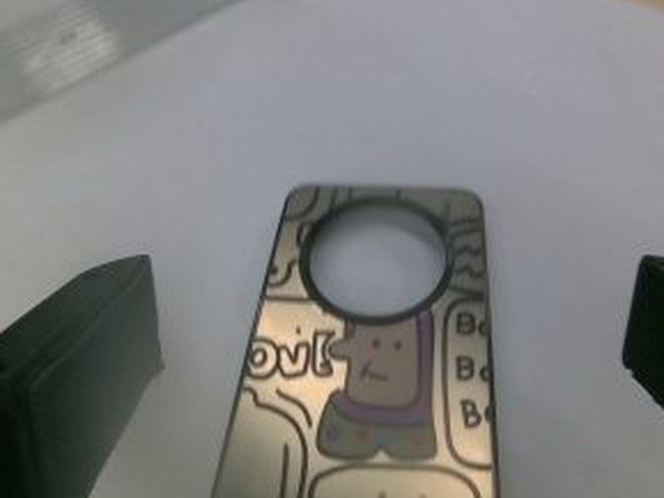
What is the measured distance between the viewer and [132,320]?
7.5 centimetres

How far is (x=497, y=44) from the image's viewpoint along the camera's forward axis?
268mm

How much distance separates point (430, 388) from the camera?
15.1 centimetres

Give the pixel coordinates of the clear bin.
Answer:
(33, 44)

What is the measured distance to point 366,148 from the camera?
0.232m

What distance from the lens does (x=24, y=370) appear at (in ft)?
0.178

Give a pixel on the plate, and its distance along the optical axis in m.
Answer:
(377, 356), 0.159 m

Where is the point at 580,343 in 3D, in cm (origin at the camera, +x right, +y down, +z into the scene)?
(8.4, 3.2, 16.6)

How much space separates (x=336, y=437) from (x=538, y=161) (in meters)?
0.146

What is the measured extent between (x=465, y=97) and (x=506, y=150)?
4.1cm

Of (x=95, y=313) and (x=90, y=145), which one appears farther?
(x=90, y=145)

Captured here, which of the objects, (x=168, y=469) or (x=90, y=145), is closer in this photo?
(x=168, y=469)

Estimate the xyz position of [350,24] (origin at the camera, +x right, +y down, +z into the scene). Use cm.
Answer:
(1.1, -13.4, 29.5)

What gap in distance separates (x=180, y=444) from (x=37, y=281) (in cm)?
9.8

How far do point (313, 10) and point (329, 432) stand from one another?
0.260m

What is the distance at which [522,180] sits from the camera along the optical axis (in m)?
0.210

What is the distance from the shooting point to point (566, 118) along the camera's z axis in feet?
0.751

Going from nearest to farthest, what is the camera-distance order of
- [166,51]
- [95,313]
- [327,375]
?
[95,313], [327,375], [166,51]

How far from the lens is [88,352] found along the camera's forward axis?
0.063 meters
